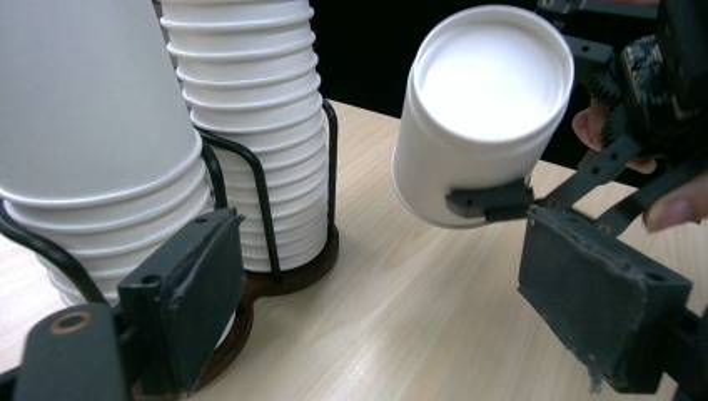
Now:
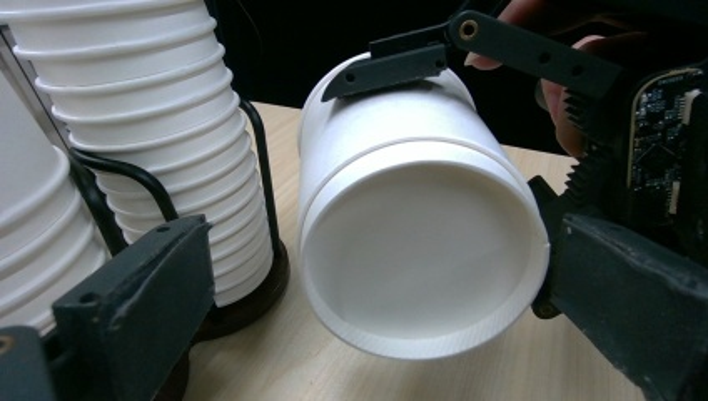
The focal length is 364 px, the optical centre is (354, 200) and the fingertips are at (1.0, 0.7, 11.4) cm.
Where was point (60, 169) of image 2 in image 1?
[197, 147]
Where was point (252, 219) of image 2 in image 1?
[319, 201]
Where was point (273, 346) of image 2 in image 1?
[322, 308]
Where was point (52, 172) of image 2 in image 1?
[192, 149]
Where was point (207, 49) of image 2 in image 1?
[307, 58]
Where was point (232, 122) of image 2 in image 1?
[316, 119]
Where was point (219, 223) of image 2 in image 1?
[294, 199]
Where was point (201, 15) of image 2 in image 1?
[306, 32]
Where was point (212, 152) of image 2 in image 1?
[298, 142]
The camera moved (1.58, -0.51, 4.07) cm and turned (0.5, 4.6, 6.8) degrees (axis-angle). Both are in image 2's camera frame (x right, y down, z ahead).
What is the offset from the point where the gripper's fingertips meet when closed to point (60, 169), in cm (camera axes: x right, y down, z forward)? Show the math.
In image 1: (197, 147)
Lens distortion: small
With the camera's turn undone = (197, 147) rotated by (-0.5, -4.6, -6.8) degrees = (156, 170)
Disparity in x = 156 - 60 = 96 px
Pixels from centre = 156 - 354 = -198 px
Depth = (focal length * move right - pixels from centre * move ahead) / disparity = (364 * 1.58 - (-198) * 4.07) / 96 = (575.12 - (-805.86)) / 96 = 1380.98 / 96 = 14.4 cm
Right of the camera: about -11.8 cm
Down from the camera: about -1.3 cm
From the fingertips = (right, down, depth) - fingertips = (-11.8, -1.3, 14.4) - (1.0, 0.7, 11.4) = (-12.8, -2.0, 3.0) cm
Between the fingers? no
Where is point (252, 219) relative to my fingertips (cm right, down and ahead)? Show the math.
In image 1: (319, 201)
Lens distortion: small
With the camera's turn undone = (319, 201) rotated by (-0.5, -4.6, -6.8) degrees = (290, 210)
Disparity in x = 290 - 252 = 38 px
Pixels from centre = 290 - 354 = -64 px
Depth = (focal length * move right - pixels from centre * move ahead) / disparity = (364 * 1.58 - (-64) * 4.07) / 38 = (575.12 - (-260.48)) / 38 = 835.6 / 38 = 22.0 cm
Right of the camera = (x - centre x) * depth / focal length = (252 - 354) * 22.0 / 364 = -6.2 cm
Down from the camera = (y - centre y) * depth / focal length = (219 - 200) * 22.0 / 364 = 1.1 cm
From the fingertips = (right, down, depth) - fingertips = (-6.2, 1.1, 22.0) - (1.0, 0.7, 11.4) = (-7.2, 0.4, 10.6) cm
Between the fingers? no
